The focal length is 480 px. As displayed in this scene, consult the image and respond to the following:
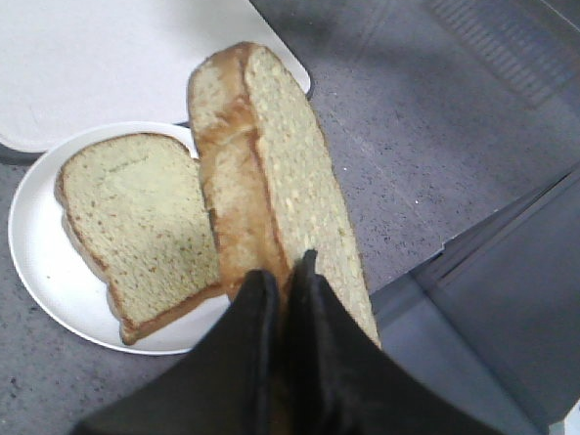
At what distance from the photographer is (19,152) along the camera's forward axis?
0.34 metres

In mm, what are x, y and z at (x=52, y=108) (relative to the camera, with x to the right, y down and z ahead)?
(-186, -86, 375)

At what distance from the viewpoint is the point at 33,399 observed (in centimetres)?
26.7

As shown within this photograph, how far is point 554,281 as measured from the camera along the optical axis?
114.3 cm

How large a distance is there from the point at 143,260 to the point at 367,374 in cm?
25.2

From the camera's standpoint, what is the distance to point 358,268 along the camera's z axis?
185 millimetres

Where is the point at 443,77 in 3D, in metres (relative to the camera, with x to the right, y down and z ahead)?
(0.200, -0.182, 0.620)

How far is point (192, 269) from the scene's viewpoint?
312mm

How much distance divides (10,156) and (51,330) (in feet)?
0.43

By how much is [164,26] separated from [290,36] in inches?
5.94

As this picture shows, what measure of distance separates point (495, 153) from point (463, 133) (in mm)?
43

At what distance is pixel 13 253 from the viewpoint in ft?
0.93

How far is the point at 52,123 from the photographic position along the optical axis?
0.37 m

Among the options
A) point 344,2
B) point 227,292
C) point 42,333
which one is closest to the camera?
point 227,292

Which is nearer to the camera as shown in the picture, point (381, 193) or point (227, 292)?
point (227, 292)

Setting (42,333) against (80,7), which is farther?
(80,7)

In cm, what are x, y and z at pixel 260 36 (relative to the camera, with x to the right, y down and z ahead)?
(-3.2, -20.0, 52.3)

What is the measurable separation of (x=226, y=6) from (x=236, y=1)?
19 millimetres

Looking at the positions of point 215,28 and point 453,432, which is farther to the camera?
point 215,28

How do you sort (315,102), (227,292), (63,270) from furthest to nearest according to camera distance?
(315,102)
(63,270)
(227,292)

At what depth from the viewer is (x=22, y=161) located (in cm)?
34.1

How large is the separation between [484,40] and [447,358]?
1015mm

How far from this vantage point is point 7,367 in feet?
0.89
